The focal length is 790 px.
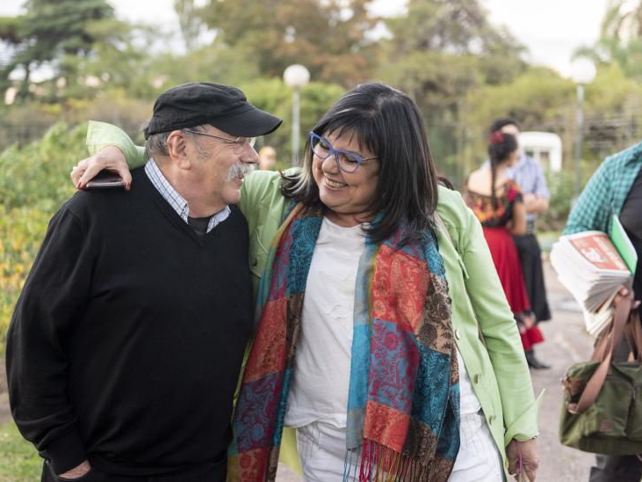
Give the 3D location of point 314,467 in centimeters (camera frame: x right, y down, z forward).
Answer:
(-2, 71, 248)

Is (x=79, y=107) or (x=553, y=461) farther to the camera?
(x=79, y=107)

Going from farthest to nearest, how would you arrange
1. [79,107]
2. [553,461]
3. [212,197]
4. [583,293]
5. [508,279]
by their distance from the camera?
[79,107] → [508,279] → [553,461] → [583,293] → [212,197]

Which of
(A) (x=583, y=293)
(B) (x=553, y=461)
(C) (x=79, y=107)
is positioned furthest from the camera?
(C) (x=79, y=107)

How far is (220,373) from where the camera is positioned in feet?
7.58

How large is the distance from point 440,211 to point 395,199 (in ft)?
0.59

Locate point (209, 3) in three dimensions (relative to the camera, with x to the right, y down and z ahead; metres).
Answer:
(-4.96, -10.56, 35.08)

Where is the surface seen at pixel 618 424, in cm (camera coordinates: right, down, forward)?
(129, 79, 344)

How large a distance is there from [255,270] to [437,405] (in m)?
0.70

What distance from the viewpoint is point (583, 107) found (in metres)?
23.9

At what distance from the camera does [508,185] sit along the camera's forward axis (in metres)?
6.50

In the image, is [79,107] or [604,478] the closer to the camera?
[604,478]

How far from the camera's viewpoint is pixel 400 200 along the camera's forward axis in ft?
8.10

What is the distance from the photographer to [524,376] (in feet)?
8.49

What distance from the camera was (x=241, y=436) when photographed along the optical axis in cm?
251

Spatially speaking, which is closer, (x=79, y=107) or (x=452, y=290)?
(x=452, y=290)

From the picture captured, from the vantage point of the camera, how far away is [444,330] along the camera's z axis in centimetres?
238

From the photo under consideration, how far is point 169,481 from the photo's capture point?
2.27 m

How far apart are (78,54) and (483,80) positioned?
1752 centimetres

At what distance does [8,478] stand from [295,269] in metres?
2.50

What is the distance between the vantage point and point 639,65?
37294 mm

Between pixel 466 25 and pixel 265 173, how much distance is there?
38982 mm

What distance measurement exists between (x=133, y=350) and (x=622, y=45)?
4019 cm
